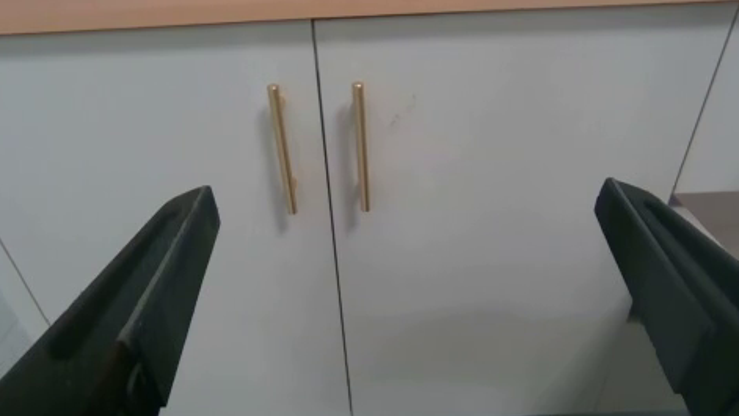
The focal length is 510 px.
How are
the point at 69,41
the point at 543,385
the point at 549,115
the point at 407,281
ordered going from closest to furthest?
the point at 69,41 < the point at 549,115 < the point at 407,281 < the point at 543,385

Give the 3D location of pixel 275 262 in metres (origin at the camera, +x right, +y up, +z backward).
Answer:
(-0.117, -0.068, -0.625)

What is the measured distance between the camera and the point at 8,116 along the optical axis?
1.624ft

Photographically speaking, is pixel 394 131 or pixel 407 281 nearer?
pixel 394 131

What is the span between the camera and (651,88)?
0.521m

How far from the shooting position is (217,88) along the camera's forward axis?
19.36 inches

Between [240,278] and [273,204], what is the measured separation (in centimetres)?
12.4

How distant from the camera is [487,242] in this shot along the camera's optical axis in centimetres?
62.6

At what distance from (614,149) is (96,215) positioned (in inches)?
23.09

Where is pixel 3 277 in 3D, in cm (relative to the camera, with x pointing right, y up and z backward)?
(-44.8, -8.5, -60.9)

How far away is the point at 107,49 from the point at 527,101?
408 millimetres

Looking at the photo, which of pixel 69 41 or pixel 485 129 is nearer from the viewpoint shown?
pixel 69 41

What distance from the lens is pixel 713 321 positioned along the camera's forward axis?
83 millimetres

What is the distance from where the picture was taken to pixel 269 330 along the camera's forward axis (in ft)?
2.275

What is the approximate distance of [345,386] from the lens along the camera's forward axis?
30.59 inches

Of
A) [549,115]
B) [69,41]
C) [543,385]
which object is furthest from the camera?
[543,385]

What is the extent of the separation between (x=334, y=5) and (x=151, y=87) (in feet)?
0.635

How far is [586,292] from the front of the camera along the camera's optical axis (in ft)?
2.266

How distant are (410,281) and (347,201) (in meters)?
0.150

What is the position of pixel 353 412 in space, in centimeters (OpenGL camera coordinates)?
(-2.6, -33.4, -81.6)

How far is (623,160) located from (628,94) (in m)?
0.082

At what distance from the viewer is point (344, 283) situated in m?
0.651

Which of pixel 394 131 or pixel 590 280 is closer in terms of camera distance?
pixel 394 131
